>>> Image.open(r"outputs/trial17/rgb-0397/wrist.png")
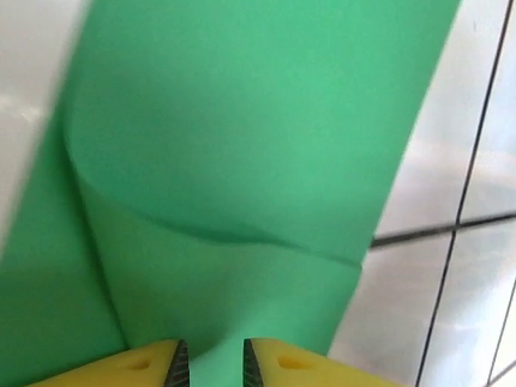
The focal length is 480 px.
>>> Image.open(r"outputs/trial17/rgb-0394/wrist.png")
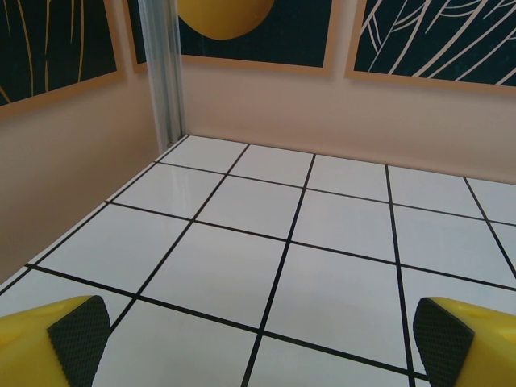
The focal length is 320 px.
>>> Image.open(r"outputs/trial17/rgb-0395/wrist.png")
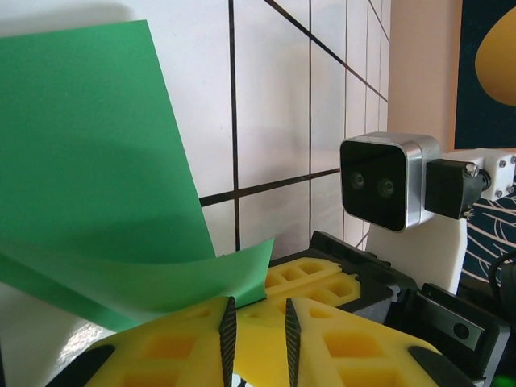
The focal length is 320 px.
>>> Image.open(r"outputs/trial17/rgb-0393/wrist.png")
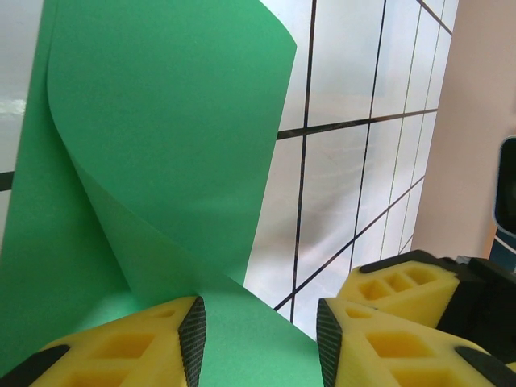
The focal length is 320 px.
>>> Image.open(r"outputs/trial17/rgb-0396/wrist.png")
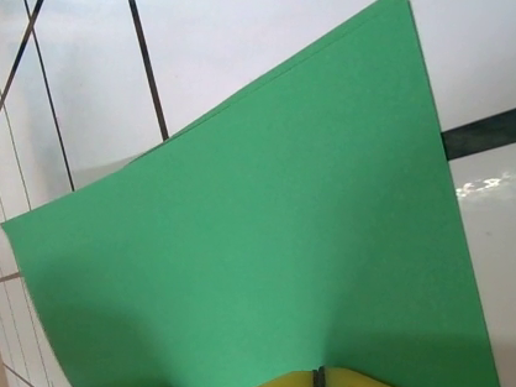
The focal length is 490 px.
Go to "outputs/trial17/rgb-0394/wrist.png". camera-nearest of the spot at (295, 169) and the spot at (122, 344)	spot at (122, 344)
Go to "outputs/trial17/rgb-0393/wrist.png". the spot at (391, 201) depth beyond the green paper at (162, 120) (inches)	10
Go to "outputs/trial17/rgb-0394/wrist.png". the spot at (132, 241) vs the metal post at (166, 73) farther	metal post at (166, 73)
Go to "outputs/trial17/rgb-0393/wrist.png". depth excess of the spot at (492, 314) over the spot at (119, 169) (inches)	2
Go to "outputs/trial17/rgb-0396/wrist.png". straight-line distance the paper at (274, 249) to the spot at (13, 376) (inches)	23
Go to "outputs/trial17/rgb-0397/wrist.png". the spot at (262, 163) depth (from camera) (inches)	4
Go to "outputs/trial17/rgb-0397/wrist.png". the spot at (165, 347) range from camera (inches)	3
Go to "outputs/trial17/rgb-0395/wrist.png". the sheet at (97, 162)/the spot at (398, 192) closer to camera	sheet at (97, 162)
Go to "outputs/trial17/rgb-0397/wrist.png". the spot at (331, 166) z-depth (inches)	5
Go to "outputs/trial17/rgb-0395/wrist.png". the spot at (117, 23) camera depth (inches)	4
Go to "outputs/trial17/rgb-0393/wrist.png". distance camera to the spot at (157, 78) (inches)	4
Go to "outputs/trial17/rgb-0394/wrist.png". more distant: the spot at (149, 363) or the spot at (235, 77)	spot at (235, 77)
